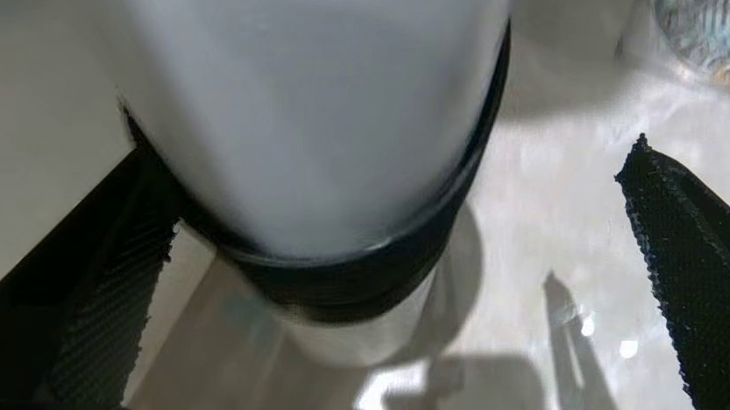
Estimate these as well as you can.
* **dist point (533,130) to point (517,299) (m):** 0.08
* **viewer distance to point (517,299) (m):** 0.24
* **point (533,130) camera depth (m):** 0.26
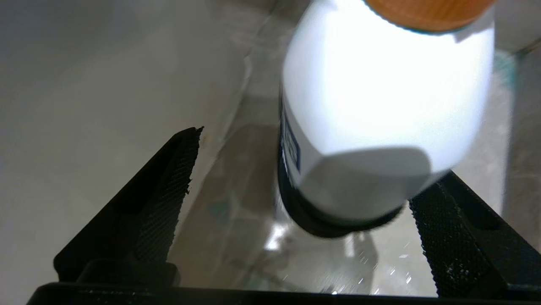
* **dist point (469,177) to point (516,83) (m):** 0.14
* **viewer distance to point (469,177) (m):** 0.30
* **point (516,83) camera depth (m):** 0.33
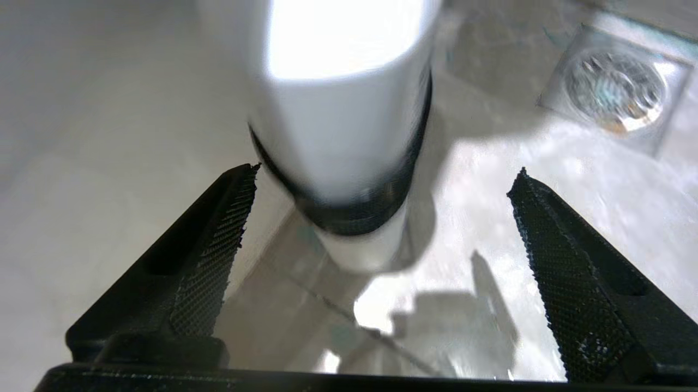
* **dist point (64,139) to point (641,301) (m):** 0.40
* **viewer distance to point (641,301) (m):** 0.07
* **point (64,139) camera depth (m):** 0.31
